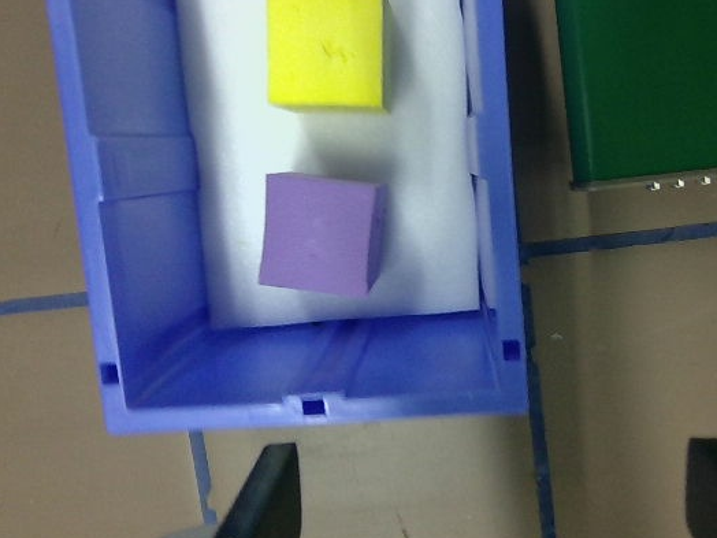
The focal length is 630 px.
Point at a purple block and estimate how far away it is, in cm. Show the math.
Location: (322, 233)
Edge pixels: (314, 291), (329, 179)
Span in the image = sqrt((329 - 314)^2 + (291 - 179)^2) = 113 px
Physical span ≈ 6.1 cm
Depth = focal length * physical span / span in the image = 630 * 6.1 / 113 = 34.0 cm
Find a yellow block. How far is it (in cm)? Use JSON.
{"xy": [326, 47], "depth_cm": 32.7}
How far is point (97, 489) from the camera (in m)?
0.458
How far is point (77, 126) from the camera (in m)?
0.289
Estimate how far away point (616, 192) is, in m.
0.424
